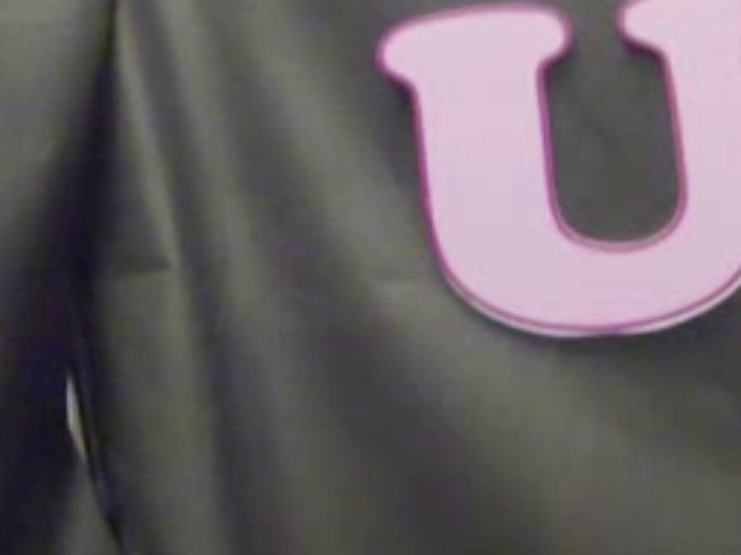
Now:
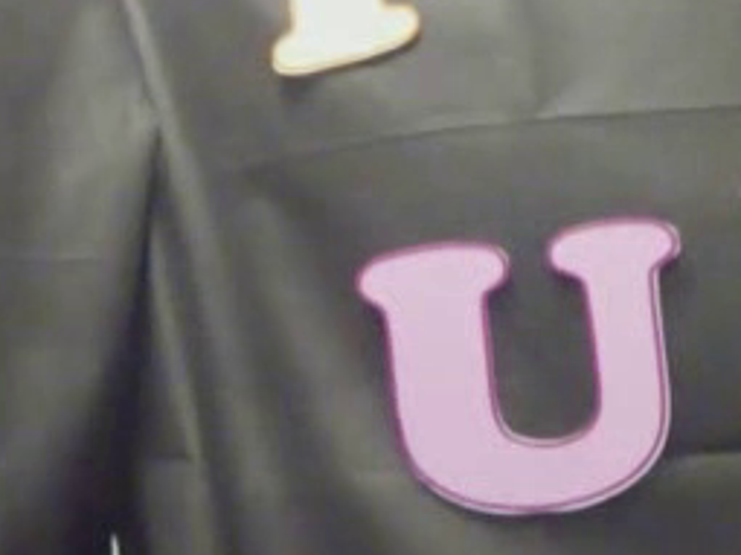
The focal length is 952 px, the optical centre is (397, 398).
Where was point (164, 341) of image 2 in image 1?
[132, 124]
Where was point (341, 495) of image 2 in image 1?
[357, 313]
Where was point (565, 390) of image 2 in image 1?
[640, 183]
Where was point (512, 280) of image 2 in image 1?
[576, 50]
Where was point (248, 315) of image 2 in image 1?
[237, 97]
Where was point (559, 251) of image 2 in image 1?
[633, 18]
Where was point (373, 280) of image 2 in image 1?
[400, 49]
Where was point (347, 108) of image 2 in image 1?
out of view
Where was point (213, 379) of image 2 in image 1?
[192, 174]
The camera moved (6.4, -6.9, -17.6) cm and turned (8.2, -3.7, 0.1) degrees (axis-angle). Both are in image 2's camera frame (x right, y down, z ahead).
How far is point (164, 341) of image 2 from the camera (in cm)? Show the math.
Same point in image 1: (132, 124)
Lens distortion: too large to triangulate
Depth ≈ 88.3 cm
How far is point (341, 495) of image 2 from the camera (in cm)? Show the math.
Same point in image 1: (357, 313)
Lens distortion: too large to triangulate
Depth ≈ 84.2 cm
